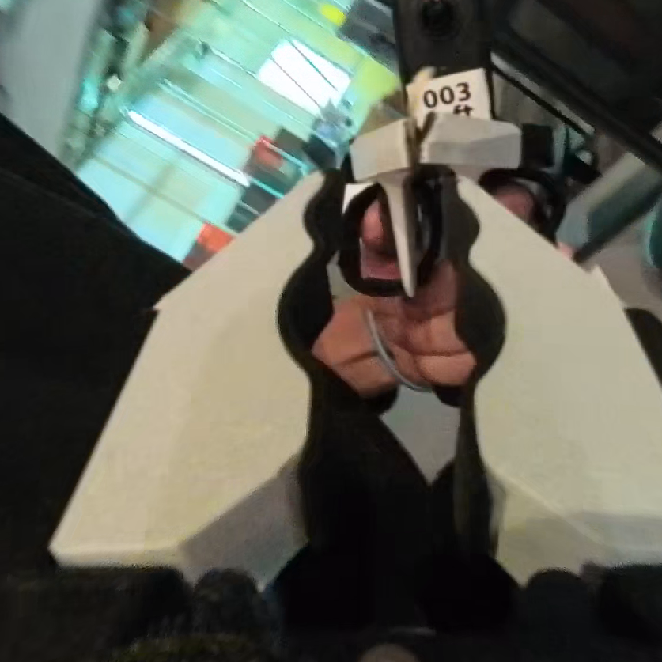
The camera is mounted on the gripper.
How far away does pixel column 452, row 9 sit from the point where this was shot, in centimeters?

27.1 centimeters

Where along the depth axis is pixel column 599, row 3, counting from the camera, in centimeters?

119.4 centimeters

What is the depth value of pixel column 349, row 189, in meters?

0.232 meters

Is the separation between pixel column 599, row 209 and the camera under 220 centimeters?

yep

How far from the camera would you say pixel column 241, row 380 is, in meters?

0.086 meters

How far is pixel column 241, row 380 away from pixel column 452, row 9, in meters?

0.250 meters

